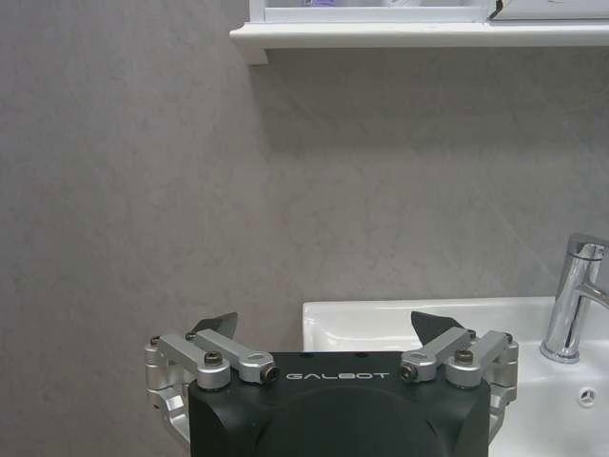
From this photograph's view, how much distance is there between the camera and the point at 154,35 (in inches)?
20.70

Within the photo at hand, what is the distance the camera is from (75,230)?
591 mm

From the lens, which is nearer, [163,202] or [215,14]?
[215,14]

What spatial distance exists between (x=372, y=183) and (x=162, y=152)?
0.323 meters

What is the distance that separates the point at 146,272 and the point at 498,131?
23.37 inches

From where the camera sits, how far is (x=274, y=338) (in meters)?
0.637

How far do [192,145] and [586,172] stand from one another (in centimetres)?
60.7

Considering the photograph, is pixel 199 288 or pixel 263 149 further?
pixel 199 288

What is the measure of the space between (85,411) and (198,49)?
651mm

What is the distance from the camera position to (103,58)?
53.3 cm

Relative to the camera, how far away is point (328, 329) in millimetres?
589

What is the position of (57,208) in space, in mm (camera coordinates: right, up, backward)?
(-391, 40, -582)

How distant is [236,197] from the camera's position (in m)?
0.580

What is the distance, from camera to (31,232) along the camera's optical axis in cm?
59.1

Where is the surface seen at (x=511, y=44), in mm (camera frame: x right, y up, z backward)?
(240, 222, -435)

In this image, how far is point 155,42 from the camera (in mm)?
528

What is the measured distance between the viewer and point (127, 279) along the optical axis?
2.004 feet

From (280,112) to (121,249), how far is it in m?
0.334

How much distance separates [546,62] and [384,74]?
235 mm

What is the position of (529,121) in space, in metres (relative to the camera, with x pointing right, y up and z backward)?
(0.334, 0.168, -0.556)
